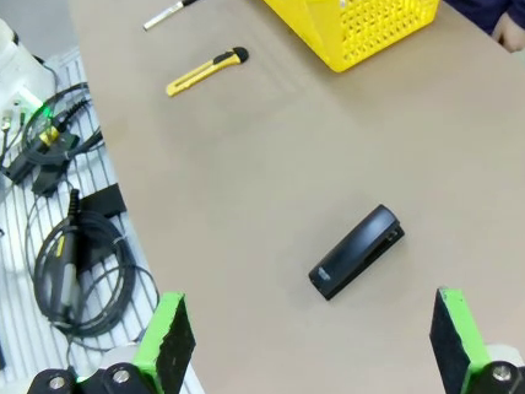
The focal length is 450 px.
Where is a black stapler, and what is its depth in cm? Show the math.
Position in the image: (357, 251)
Edge pixels: (315, 287), (395, 216)
Span in the image = sqrt((395 - 315)^2 + (287 - 216)^2) = 107 px
Actual span ≈ 11.3 cm
Distance = focal length * actual span / span in the image = 450 * 11.3 / 107 = 47.5 cm
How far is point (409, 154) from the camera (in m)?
0.559
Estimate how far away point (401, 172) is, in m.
0.549
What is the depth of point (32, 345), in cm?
65.6
